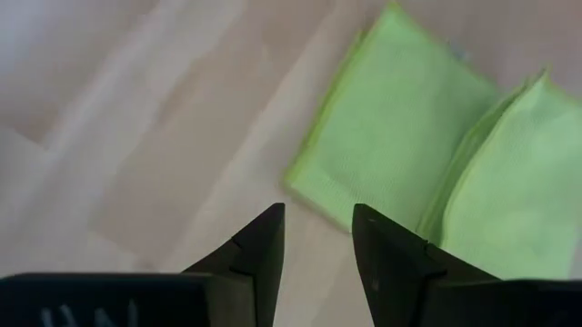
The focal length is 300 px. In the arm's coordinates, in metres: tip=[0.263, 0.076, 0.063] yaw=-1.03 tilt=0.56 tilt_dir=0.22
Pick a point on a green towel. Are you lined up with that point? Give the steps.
Green towel: pixel (409, 99)
Spot straight below the gripper: (287, 218)
Offset right in the picture ≈ 0.087 m
Offset up in the picture ≈ 0.082 m
Picture right, in the arm's axes = (cos(yaw), sin(yaw)) = (cos(-1.03), sin(-1.03)) = (0.515, -0.857)
Picture up, in the arm's axes = (-sin(yaw), cos(yaw)) = (0.857, 0.515)
Move = offset right × picture right + offset up × picture up = 0.087 × (0.515, -0.857) + 0.082 × (0.857, 0.515) = (0.115, -0.032) m
Target = tip + move = (0.263, 0.076) + (0.115, -0.032) = (0.378, 0.044) m
Distance to move = √(0.115² + (-0.032)²) = 0.119 m
Lined up (within 0.02 m)? 0.119 ≥ 0.02, so no
